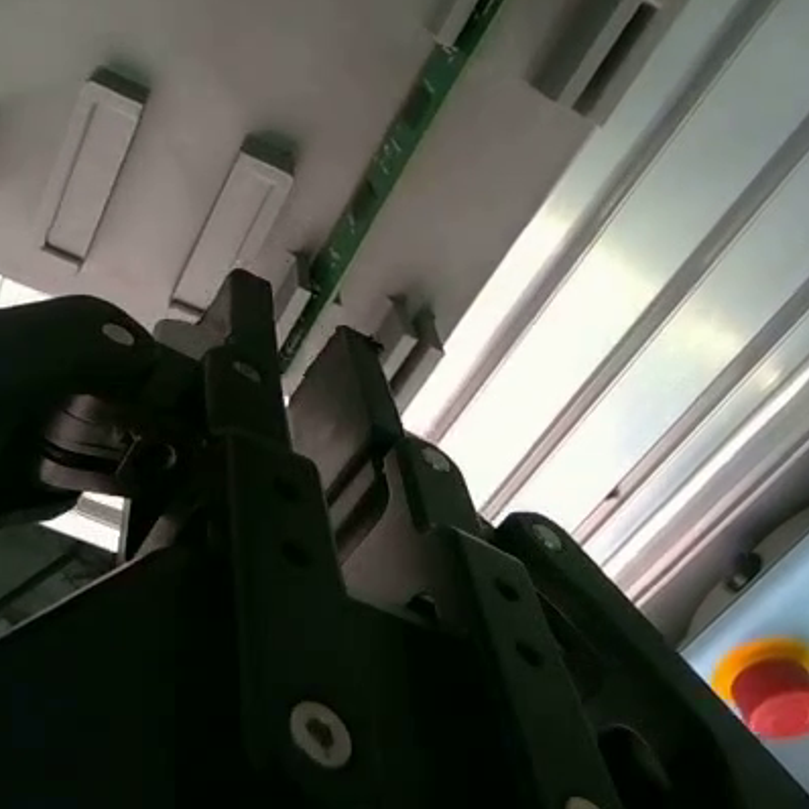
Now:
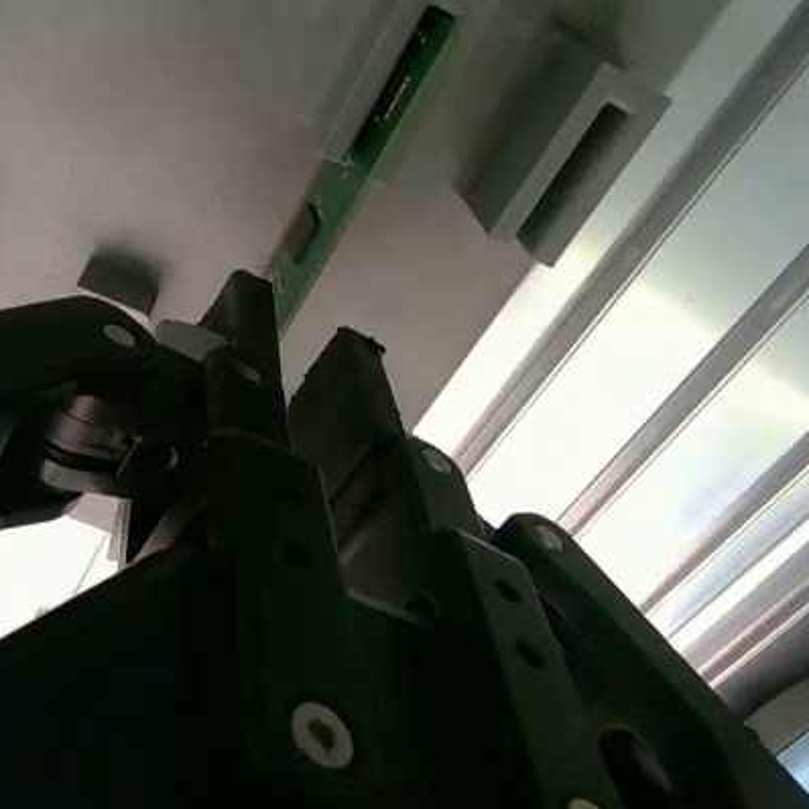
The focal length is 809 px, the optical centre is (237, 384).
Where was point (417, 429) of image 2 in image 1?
[487, 288]
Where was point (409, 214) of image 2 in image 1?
[489, 101]
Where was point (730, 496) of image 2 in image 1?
[738, 347]
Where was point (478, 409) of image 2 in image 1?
[536, 270]
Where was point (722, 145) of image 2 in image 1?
[728, 46]
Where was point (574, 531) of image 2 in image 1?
[611, 379]
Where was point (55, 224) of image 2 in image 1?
[221, 110]
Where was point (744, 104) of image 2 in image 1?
[745, 14]
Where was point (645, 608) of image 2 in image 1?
[669, 452]
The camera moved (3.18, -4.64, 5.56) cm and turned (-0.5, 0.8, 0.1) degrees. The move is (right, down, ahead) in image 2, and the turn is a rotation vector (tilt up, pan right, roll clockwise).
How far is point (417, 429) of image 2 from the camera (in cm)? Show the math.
Match in image 1: (487, 288)
Lens distortion: small
Without the rotation = (487, 288) rotated by (0.5, -0.8, -0.1) degrees = (475, 281)
Disparity in y = 281 - 429 = -148 px
Pixels from centre = 281 - 384 = -103 px
Depth = (focal length * move down - pixels from centre * move ahead) / disparity = (809 * (-4.64) - (-103) * 5.56) / (-148) = (-3753.76 - (-572.68)) / (-148) = -3181.08 / (-148) = 21.5 cm
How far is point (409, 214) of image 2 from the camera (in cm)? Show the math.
Match in image 1: (489, 101)
Lens distortion: small
Without the rotation = (489, 101) rotated by (0.5, -0.8, -0.1) degrees = (477, 94)
Disparity in y = 94 - 214 = -120 px
Pixels from centre = 94 - 384 = -290 px
Depth = (focal length * move down - pixels from centre * move ahead) / disparity = (809 * (-4.64) - (-290) * 5.56) / (-120) = (-3753.76 - (-1612.4)) / (-120) = -2141.36 / (-120) = 17.8 cm
